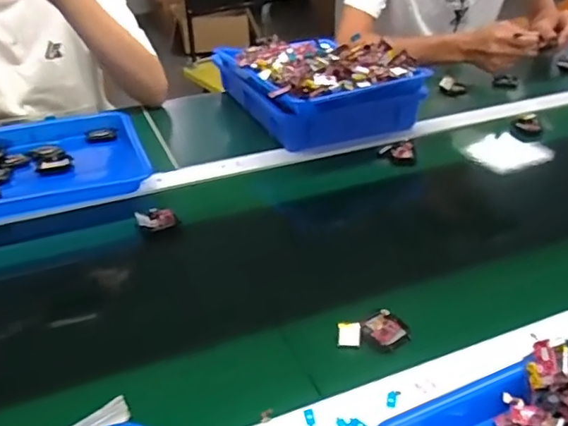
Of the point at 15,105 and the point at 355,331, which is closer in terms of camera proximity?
the point at 355,331

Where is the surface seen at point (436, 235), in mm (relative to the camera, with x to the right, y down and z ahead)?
(371, 54, 1368)

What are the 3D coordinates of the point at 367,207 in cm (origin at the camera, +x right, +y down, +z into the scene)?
(12.8, -0.8, 85.5)

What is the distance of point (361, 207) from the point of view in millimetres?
856

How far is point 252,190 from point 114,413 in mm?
516

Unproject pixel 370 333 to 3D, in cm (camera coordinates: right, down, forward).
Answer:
(7.7, 10.8, 50.1)

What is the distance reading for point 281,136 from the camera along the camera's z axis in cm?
81.5

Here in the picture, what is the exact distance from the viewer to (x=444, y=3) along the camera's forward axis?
47.94 inches

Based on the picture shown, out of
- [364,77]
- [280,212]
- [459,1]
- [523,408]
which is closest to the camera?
[523,408]

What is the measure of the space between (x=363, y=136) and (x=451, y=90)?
0.257 metres

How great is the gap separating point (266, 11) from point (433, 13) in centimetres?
151.7

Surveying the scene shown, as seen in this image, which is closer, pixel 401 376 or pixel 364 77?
pixel 401 376

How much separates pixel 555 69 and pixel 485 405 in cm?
90.0

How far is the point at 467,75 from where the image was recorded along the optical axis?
119.1 cm

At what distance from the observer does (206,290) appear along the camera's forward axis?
1.040 m

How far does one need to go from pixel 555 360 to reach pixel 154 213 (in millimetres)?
451

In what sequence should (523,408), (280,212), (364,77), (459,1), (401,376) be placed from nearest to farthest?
(523,408) → (401,376) → (364,77) → (280,212) → (459,1)

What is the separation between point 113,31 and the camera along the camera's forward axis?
86.9cm

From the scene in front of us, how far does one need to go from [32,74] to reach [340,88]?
0.579m

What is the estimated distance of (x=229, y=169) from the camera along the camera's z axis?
793 millimetres

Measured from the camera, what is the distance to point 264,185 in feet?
2.941

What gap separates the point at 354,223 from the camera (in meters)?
0.874
